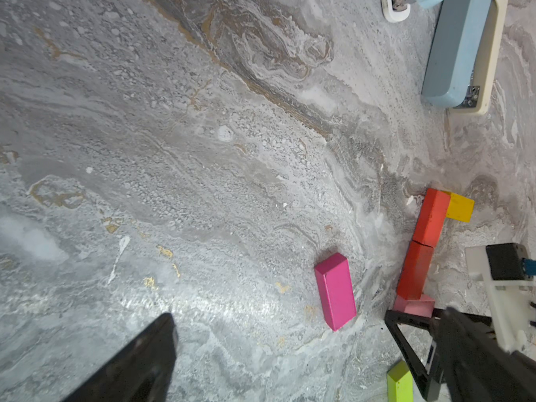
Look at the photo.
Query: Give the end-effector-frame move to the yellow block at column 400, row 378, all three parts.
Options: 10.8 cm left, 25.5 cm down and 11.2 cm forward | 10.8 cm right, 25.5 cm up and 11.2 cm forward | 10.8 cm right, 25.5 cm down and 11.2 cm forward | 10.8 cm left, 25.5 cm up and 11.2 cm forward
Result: 10.8 cm right, 25.5 cm down and 11.2 cm forward
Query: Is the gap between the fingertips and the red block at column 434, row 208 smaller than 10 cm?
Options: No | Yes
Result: No
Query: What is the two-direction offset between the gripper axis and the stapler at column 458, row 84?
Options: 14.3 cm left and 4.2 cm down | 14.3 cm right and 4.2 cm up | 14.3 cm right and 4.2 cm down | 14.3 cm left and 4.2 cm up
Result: 14.3 cm right and 4.2 cm up
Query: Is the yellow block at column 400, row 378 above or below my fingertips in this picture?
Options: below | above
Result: below
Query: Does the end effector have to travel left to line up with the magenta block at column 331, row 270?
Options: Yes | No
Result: No
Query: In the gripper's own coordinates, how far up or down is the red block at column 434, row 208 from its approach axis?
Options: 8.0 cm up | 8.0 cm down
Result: 8.0 cm down
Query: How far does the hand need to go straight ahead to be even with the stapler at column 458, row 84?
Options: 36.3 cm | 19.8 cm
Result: 19.8 cm
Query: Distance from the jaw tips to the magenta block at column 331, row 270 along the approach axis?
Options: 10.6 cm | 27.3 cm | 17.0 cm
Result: 10.6 cm
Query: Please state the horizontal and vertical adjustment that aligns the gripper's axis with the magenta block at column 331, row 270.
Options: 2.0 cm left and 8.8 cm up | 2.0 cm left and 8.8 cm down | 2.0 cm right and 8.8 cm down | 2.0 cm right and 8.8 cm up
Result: 2.0 cm right and 8.8 cm down
